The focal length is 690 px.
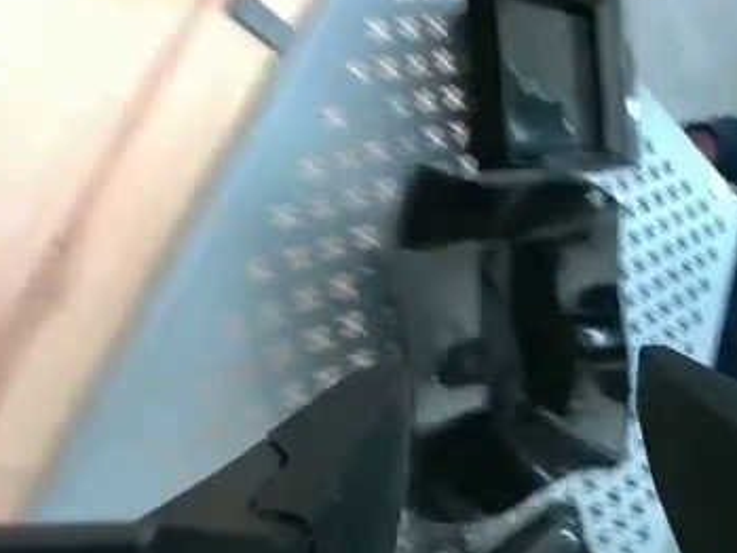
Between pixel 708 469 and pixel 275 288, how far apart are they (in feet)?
0.417

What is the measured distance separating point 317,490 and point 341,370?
13.2 cm

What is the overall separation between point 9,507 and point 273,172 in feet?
0.652

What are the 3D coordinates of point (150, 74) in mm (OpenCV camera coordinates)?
(-98, -93, 323)

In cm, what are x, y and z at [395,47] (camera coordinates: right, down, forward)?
(0.9, -7.1, 20.9)

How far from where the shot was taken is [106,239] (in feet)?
1.027

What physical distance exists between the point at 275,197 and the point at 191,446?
0.066 m

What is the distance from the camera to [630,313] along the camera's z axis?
27.4 centimetres

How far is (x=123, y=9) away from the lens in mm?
316

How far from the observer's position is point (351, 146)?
0.655 ft

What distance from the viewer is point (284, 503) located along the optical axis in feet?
0.209

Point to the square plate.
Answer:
(545, 60)

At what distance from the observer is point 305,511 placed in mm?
62

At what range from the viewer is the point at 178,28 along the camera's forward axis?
330 mm

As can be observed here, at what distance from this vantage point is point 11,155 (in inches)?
11.54

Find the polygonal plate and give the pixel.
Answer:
(501, 277)

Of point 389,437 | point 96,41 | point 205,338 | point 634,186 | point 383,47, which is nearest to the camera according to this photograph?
point 389,437

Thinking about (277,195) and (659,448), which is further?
(277,195)

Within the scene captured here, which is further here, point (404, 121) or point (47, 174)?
point (47, 174)
